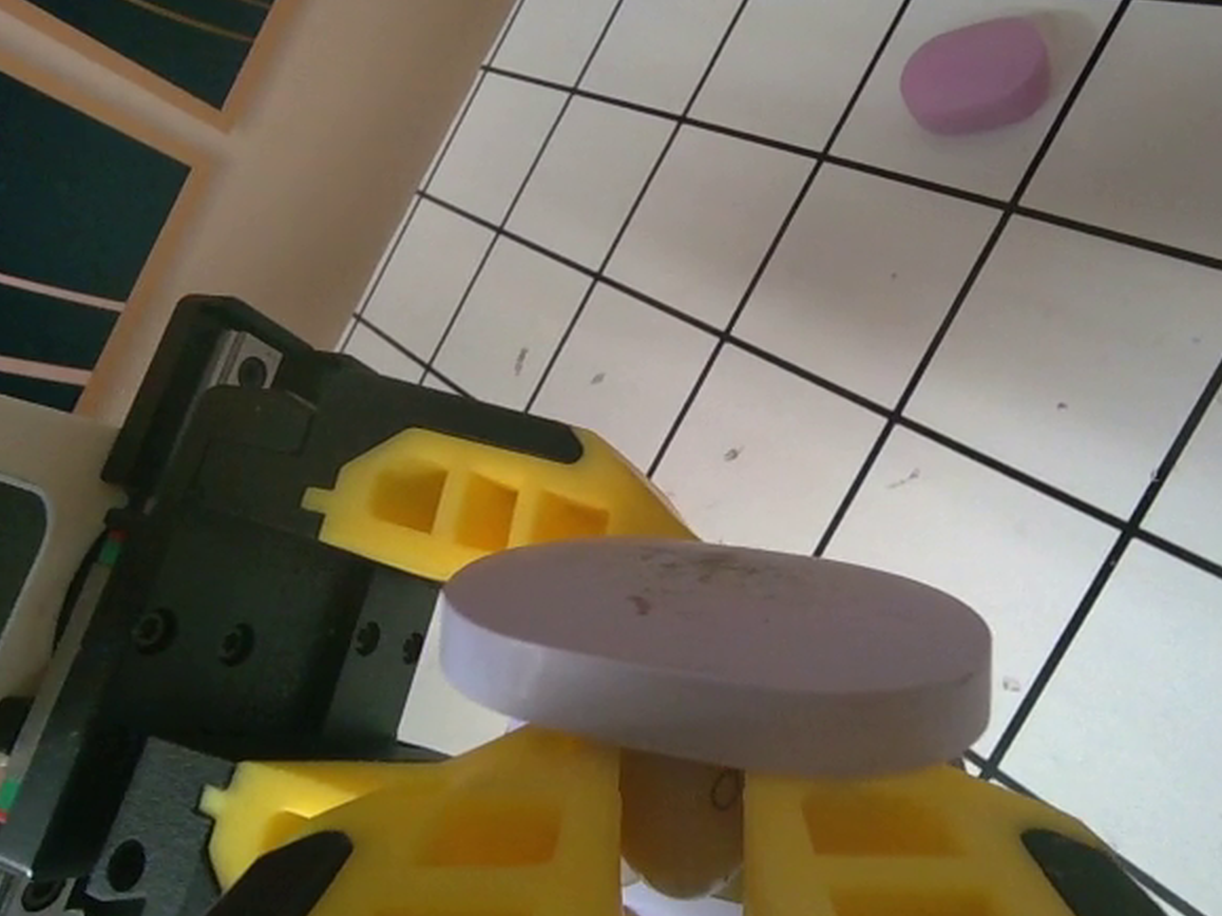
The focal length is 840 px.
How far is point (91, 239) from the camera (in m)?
0.541
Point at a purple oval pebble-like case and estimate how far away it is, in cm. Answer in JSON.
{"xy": [976, 74], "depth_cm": 34.8}
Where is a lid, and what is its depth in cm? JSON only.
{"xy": [705, 651], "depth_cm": 7.3}
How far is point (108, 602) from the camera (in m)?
0.120
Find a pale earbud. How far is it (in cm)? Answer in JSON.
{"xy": [691, 819], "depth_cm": 8.3}
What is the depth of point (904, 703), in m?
0.068
